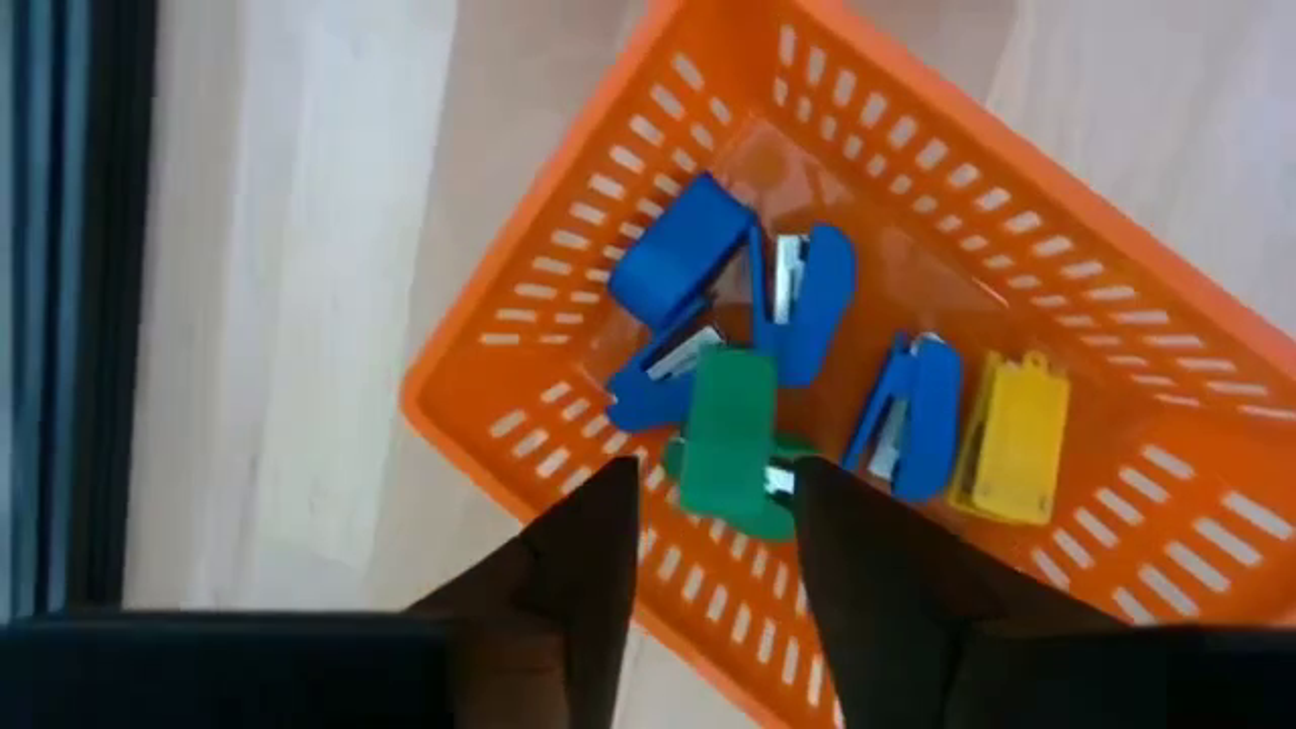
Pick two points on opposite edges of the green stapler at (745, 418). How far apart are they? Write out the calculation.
True span: about 3.8 cm
Edge pixels: (722, 519), (761, 355)
Span in the image = sqrt((761 - 722)^2 + (519 - 355)^2) = 169 px
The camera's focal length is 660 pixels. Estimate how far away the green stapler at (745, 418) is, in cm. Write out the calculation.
Depth = focal length * true span / span in the image = 660 * 3.8 / 169 = 14.8 cm
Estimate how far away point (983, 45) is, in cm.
15.7
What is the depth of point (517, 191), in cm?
18.7
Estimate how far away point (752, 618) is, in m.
0.155
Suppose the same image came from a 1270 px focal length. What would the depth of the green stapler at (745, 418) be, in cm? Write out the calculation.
Depth = focal length * true span / span in the image = 1270 * 3.8 / 169 = 28.6 cm
